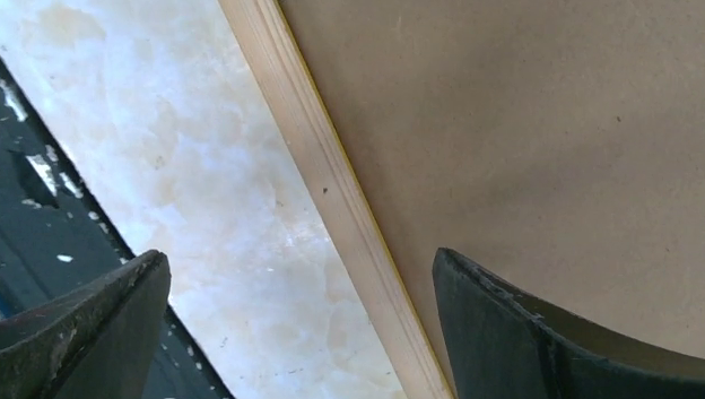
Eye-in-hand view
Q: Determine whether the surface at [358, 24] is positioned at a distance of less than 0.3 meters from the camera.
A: yep
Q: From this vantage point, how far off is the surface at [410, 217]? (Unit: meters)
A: 0.180 meters
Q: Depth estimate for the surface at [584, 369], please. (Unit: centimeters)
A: 7.2 centimeters
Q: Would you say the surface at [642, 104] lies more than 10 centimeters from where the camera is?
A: yep
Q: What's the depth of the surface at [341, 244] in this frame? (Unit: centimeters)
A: 18.5 centimeters
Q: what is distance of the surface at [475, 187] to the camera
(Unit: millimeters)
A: 177 millimeters
